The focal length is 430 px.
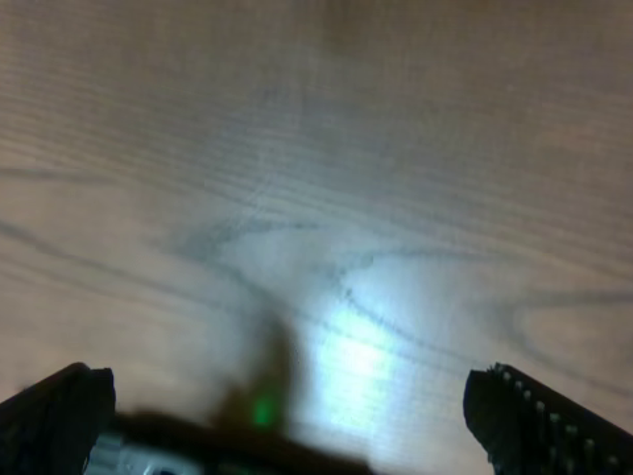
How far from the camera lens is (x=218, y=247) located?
28.7cm

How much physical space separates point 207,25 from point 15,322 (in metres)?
0.275

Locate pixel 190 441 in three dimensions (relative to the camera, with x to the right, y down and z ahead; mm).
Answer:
(-103, 167, 344)

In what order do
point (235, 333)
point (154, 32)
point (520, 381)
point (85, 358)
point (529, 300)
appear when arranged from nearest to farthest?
1. point (520, 381)
2. point (154, 32)
3. point (529, 300)
4. point (235, 333)
5. point (85, 358)

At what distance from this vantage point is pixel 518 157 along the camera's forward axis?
0.821 ft

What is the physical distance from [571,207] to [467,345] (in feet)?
0.355

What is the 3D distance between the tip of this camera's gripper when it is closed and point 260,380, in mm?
242

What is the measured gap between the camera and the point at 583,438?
0.218 feet

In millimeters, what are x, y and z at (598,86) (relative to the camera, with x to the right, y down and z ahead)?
(149, -80, 234)

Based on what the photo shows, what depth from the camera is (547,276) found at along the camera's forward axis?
273 mm

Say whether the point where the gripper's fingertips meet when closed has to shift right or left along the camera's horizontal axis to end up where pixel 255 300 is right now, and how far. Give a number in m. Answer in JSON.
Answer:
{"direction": "left", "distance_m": 0.037}

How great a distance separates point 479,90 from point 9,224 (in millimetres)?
325

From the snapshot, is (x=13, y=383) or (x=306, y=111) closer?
(x=306, y=111)

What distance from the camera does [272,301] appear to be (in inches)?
11.72

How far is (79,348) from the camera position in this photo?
32.9 cm

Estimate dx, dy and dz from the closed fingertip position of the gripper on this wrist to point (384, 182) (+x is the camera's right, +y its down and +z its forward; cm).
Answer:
(4.7, -6.7, 16.7)

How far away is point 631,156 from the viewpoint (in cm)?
24.5

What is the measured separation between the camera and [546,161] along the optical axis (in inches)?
9.83

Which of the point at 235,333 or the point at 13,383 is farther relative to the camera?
the point at 13,383

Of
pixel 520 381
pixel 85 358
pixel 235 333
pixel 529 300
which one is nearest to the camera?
pixel 520 381

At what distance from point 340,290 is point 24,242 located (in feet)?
0.764

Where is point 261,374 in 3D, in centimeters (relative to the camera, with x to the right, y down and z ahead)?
(-4.1, 10.3, 32.0)

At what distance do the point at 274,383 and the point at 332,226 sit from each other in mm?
133

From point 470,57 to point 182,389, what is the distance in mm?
304

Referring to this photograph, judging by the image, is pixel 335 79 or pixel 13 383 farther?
pixel 13 383

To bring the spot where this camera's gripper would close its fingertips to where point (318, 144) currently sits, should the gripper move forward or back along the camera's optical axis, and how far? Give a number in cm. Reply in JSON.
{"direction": "forward", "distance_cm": 16.2}

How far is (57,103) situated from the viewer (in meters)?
0.263
